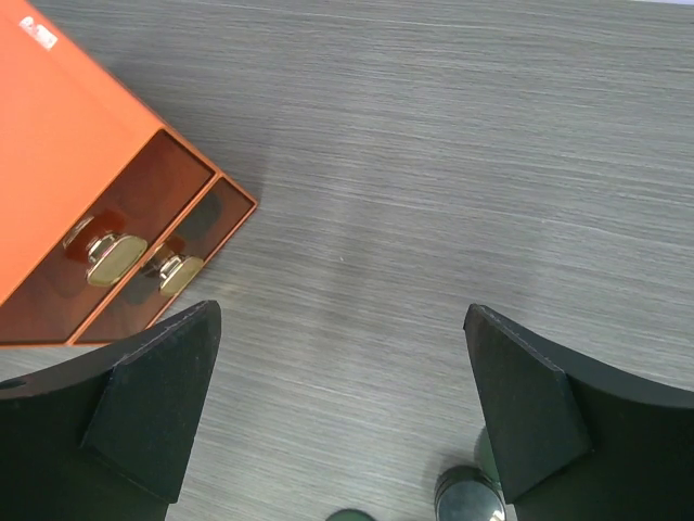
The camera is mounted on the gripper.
Hit the white sticker remnant @ [35, 29] sideways toward the farthest side edge of the frame. Which way is that, left or right?
(A) left (B) right
B

Turn this picture through a half turn: is the orange box @ [116, 211] then on the right or left of it?
(A) right (B) left
A

If the white sticker remnant @ [35, 29] were shoved to the left across the picture, would it head toward the middle or the edge?
(A) the middle (B) the edge
B

